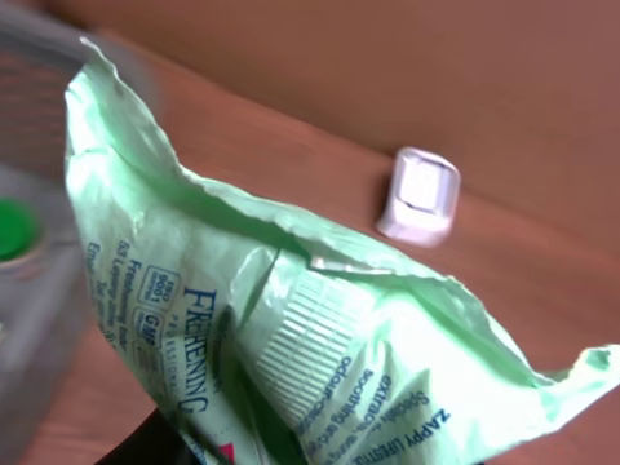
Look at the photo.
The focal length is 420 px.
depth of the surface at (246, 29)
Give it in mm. Maybe 615 millimetres.
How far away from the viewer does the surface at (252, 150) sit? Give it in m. I'd say 0.673 metres.
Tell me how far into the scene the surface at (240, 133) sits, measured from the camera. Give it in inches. Close to 26.7 inches.
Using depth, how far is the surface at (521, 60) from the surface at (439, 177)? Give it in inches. Around 7.4 inches.
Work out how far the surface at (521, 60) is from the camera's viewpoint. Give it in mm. 532 millimetres from the camera.
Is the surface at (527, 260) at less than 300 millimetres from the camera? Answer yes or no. no
